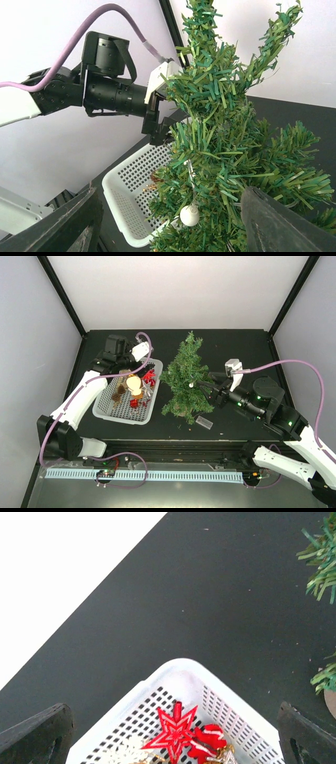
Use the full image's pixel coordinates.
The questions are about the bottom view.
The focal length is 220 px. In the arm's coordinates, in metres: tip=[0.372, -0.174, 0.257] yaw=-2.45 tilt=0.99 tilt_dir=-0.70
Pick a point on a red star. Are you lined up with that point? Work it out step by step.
Red star: at (176, 731)
Where the gripper would land if it went straight down: (223, 748)
Error right in the image ≈ -0.060 m
Error up in the image ≈ 0.022 m
Image right, in the arm's axes = (cos(yaw), sin(yaw)) = (cos(-2.45), sin(-2.45)) = (-0.770, -0.638)
Image up, in the arm's axes = (-sin(yaw), cos(yaw)) = (0.638, -0.770)
Move = error right * image right + error up * image up = -0.060 * (-0.770, -0.638) + 0.022 * (0.638, -0.770) = (0.060, 0.021) m
New position = tip + move = (0.372, -0.174) + (0.060, 0.021) = (0.432, -0.153) m
Length of the move = sqrt(0.060^2 + 0.021^2) = 0.064 m
Lined up (within 0.02 m)? 0.064 >= 0.02, so no
